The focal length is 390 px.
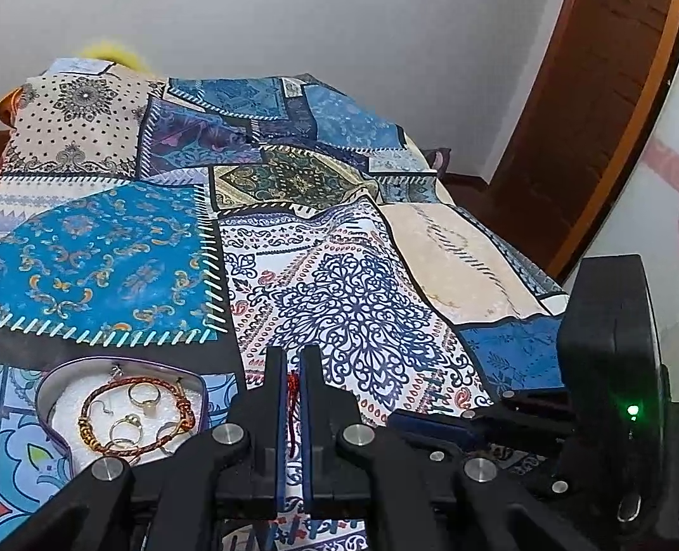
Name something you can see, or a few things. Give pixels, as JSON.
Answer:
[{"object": "braided bracelet", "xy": [130, 416]}]

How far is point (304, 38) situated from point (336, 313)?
144.1cm

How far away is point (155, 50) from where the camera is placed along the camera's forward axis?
3.677 feet

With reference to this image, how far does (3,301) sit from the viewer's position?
20.1 centimetres

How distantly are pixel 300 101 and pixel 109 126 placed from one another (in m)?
0.431

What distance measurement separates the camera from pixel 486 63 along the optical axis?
5.672 ft

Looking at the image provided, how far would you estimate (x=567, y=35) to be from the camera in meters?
1.548

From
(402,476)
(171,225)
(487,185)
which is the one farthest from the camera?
(487,185)

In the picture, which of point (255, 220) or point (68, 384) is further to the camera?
point (255, 220)

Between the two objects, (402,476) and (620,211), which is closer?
(402,476)

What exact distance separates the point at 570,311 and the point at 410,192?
0.601m

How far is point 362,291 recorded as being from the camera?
0.282m

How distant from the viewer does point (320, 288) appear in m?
0.289

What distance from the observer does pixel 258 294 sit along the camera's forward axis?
0.310m

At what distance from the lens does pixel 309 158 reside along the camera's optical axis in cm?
55.9

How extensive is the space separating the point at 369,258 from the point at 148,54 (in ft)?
4.339

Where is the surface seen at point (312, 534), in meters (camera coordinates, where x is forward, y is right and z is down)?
(0.146, -0.009, 0.116)

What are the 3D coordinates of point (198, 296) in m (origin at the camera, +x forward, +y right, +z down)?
(0.288, -0.109, 0.017)
